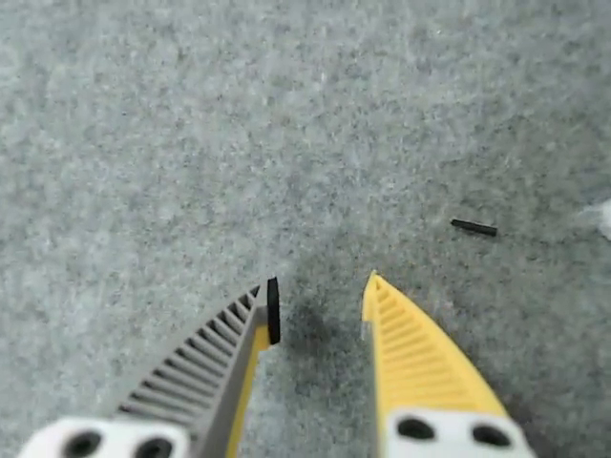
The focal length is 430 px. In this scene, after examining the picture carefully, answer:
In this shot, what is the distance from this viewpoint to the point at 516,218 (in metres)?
0.128

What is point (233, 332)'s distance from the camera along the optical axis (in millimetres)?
104

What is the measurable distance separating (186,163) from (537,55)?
0.114 meters

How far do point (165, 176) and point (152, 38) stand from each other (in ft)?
0.159

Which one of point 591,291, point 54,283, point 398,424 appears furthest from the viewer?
point 54,283

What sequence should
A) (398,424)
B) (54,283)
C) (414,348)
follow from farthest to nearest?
1. (54,283)
2. (414,348)
3. (398,424)

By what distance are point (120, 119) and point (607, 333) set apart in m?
0.164

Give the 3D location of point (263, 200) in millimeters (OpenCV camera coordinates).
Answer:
(-10, -7, 138)

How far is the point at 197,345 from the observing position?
0.328 ft

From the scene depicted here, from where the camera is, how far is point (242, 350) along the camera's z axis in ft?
0.319

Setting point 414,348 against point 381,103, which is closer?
point 414,348

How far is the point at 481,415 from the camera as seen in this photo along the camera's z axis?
7.6 centimetres

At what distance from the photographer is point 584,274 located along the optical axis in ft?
0.409

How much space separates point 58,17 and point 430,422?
0.171m

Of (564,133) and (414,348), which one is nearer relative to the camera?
(414,348)

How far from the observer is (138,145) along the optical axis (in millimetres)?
146

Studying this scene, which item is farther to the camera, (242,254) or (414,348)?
(242,254)

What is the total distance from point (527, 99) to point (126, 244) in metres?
0.133

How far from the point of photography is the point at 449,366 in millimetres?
90

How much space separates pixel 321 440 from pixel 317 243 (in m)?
0.058

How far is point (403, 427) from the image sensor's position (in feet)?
0.247

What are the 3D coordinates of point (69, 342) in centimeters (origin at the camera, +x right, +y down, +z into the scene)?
(-7.4, 3.9, 14.2)

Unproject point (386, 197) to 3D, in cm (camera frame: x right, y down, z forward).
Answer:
(2.8, -0.8, 13.4)
